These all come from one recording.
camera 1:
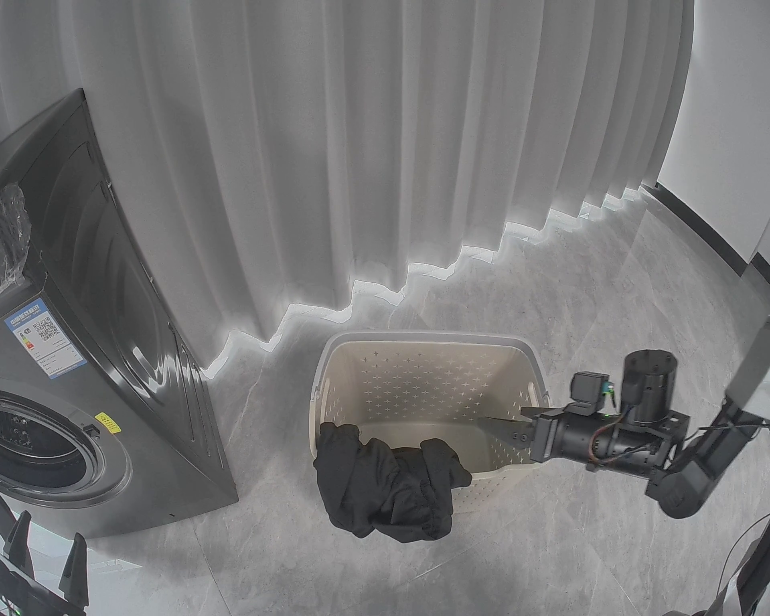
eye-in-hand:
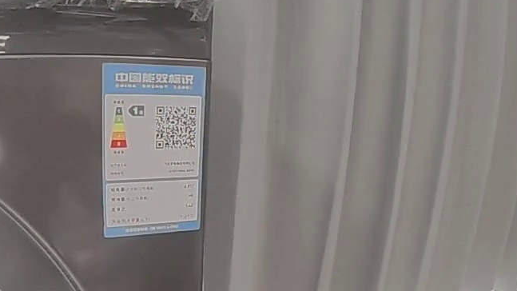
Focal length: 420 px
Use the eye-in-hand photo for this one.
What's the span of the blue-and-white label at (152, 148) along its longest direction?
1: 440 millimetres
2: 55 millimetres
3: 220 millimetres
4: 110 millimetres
4
